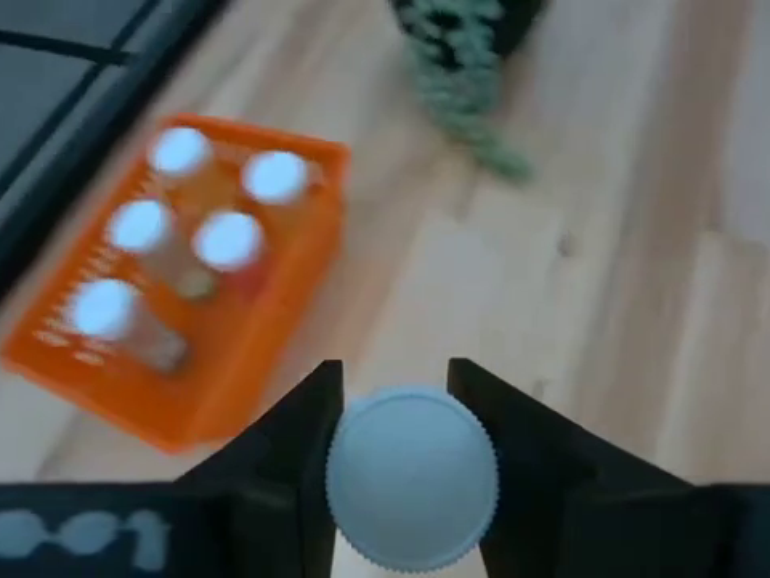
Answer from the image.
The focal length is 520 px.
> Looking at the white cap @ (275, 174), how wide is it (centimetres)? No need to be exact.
Roughly 3 centimetres.
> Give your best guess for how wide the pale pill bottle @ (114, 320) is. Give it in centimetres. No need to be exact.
2 centimetres wide.
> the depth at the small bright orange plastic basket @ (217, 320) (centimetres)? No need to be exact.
Depth: 27 centimetres.
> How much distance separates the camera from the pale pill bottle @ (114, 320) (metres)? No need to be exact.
0.21 metres.
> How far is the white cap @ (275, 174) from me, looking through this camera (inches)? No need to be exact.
Somewhere near 9 inches.
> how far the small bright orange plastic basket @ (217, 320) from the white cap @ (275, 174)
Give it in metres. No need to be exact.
About 0.09 metres apart.
